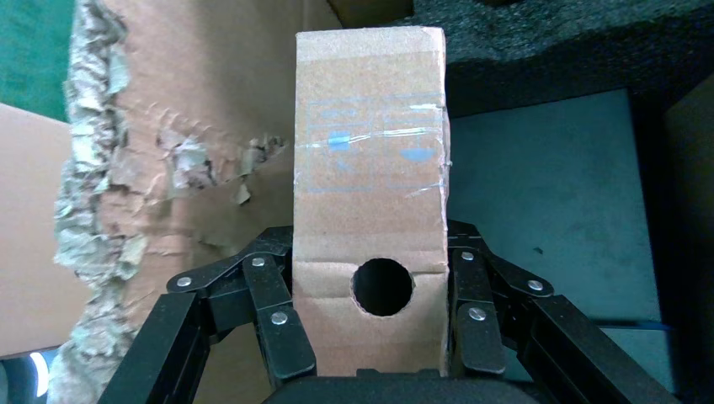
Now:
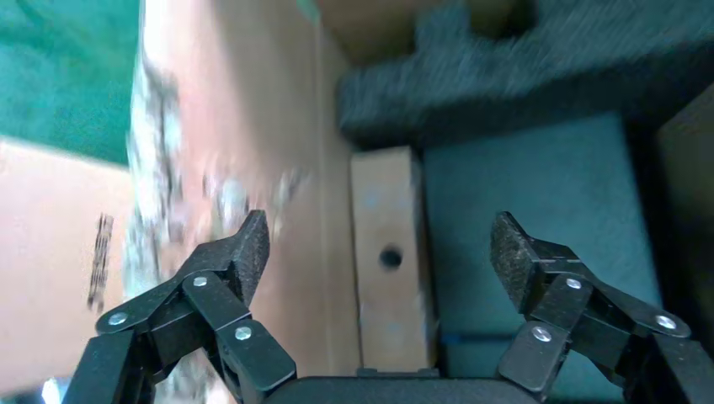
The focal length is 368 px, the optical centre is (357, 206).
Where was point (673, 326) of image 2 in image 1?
on the gripper
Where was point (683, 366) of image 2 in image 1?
on the gripper
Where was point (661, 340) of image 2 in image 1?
on the gripper
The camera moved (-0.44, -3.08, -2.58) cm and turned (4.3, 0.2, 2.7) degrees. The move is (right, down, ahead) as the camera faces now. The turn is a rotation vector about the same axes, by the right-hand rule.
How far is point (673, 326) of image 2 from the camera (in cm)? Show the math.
In image 1: it moves with the camera, so can't triangulate
Depth ≈ 9.1 cm
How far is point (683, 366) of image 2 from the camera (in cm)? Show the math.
In image 1: it moves with the camera, so can't triangulate
Depth ≈ 7.9 cm
